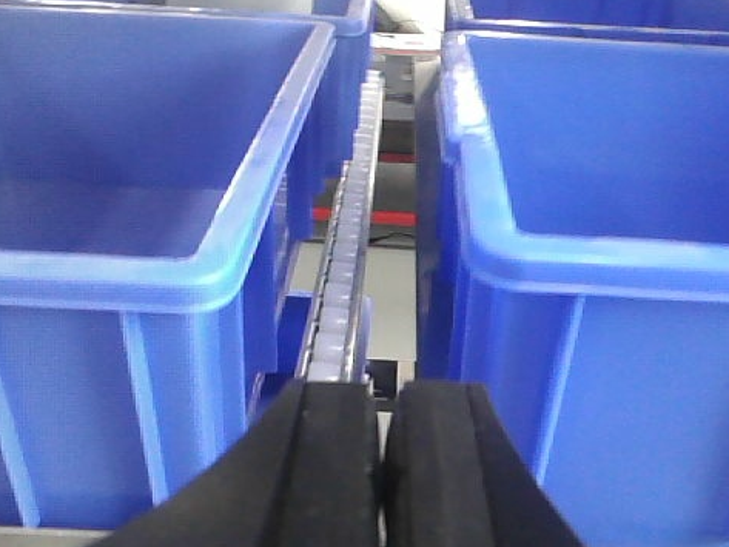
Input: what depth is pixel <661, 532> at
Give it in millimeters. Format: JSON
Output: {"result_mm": 368}
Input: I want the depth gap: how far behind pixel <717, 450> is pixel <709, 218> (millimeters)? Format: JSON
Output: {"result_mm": 284}
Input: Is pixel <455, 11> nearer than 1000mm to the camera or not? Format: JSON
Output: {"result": true}
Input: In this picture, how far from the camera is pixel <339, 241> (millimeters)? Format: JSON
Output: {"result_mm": 711}
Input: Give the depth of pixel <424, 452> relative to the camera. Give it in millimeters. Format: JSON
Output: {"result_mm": 96}
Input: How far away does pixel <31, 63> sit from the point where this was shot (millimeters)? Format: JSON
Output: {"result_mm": 695}
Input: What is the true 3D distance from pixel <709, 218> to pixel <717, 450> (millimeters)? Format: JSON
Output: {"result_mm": 335}
